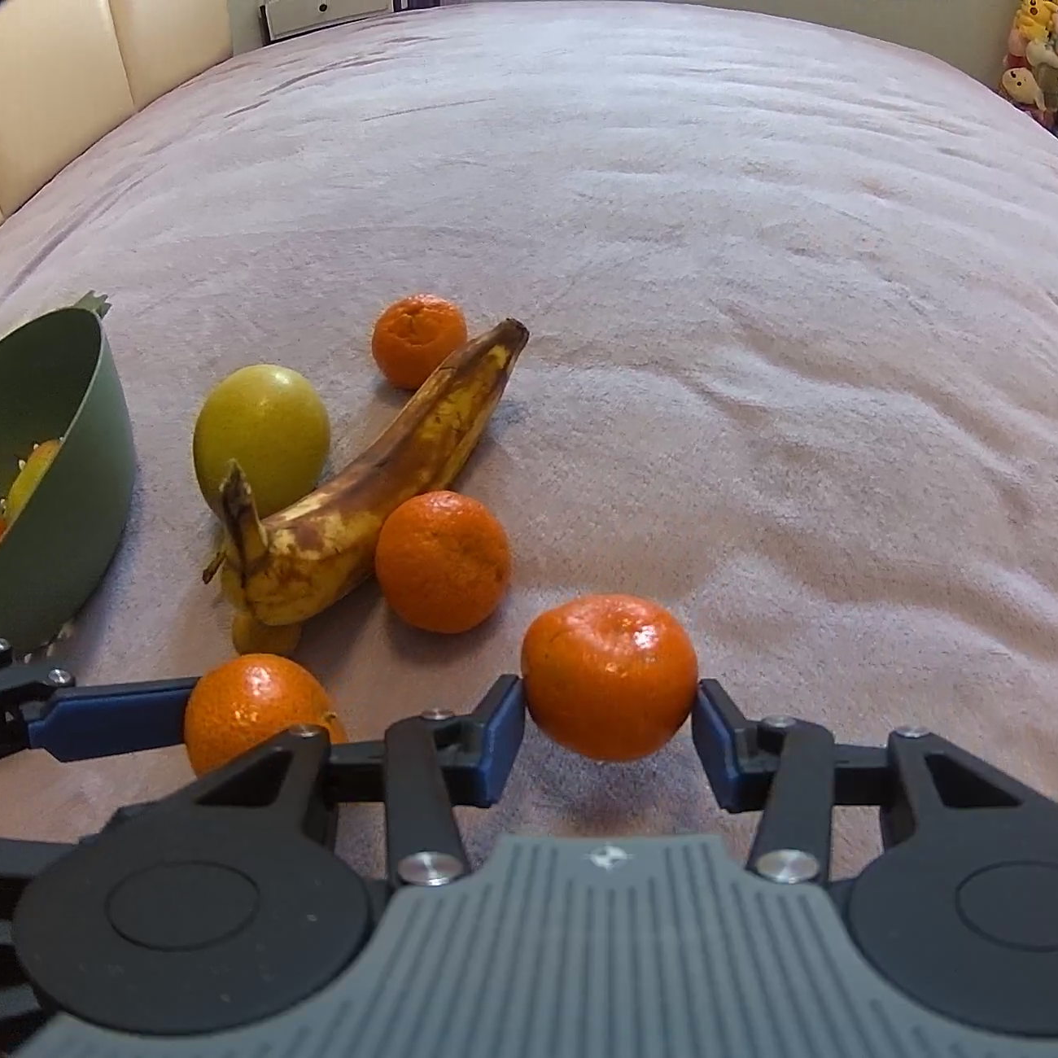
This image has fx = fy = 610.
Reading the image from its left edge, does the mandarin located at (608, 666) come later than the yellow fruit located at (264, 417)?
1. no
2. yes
2
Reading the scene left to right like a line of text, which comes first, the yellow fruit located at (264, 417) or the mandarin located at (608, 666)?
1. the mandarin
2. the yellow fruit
2
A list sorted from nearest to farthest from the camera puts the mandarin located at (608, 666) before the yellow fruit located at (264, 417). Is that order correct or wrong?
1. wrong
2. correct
2
